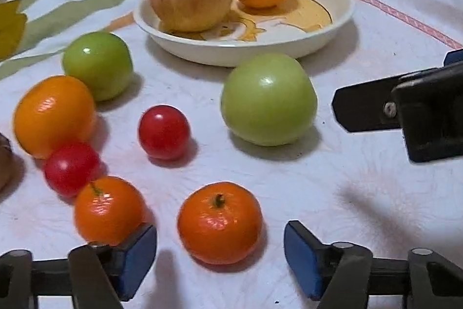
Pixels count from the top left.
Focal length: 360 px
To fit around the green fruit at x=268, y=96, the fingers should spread 5 cm.
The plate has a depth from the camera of 34 cm.
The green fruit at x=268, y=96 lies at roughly 19 cm from the camera.
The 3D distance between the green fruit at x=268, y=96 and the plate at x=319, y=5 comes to 20 cm.
